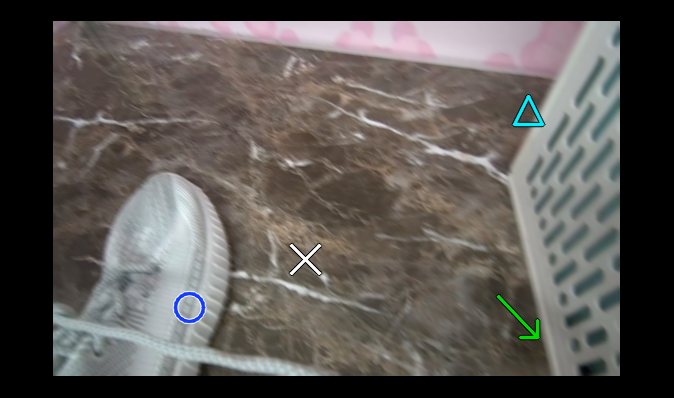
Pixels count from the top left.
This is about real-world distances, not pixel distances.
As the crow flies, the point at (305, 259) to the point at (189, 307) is 9.0 cm.
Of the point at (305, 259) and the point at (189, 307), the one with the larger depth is the point at (305, 259).
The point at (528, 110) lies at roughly 30.2 cm from the camera.
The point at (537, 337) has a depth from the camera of 19.1 cm.
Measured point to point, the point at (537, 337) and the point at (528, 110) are 20.3 cm apart.
